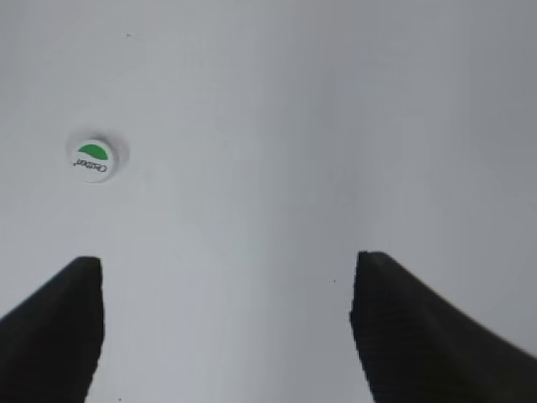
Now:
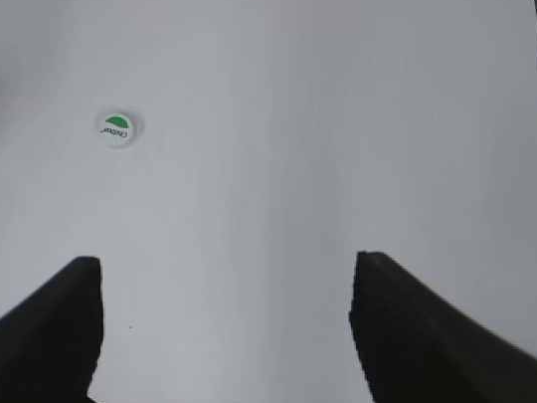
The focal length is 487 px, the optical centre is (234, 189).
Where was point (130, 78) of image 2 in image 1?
[107, 89]
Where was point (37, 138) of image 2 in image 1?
out of view
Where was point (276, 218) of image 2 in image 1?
[294, 267]
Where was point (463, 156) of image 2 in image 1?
[531, 188]
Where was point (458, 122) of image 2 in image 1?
[528, 144]
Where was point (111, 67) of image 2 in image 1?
[81, 74]
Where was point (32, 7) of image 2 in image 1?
out of view
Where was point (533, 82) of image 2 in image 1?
out of view
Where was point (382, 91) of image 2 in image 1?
[432, 102]
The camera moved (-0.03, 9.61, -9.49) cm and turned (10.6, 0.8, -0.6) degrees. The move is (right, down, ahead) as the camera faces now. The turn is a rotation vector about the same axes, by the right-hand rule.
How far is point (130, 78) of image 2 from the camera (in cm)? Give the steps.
Same point in image 1: (107, 89)
Lens distortion: small
Without the rotation = (107, 89) rotated by (-10.6, -0.8, 0.6) degrees = (103, 179)
Parallax in y = 179 - 78 = 101 px
Pixels from centre = 179 - 189 = -10 px
Depth = (focal length × move down - pixels from centre × move ahead) / parallax = (487 × 9.61 - (-10) × (-9.49)) / 101 = (4680.07 - 94.9) / 101 = 4585.17 / 101 = 45.4 cm
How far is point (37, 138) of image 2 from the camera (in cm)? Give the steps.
Same point in image 1: out of view, so can't triangulate
Depth by eye ≈ 44.4 cm
